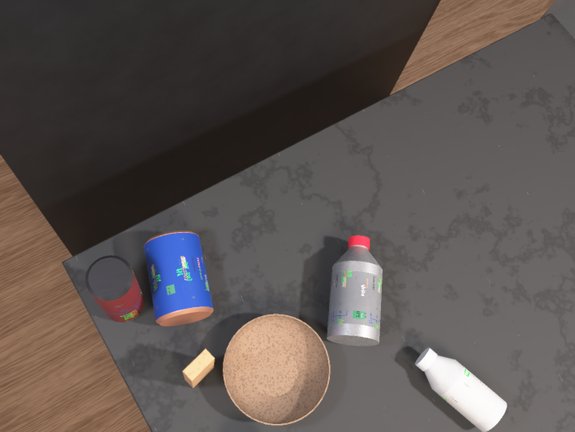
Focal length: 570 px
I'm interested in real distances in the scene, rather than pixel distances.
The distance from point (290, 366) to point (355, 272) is 6.0 in.
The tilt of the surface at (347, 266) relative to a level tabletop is 36°.
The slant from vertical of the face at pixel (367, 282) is 78°.
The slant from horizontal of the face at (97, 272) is 0°.
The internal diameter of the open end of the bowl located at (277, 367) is 5.3 in.
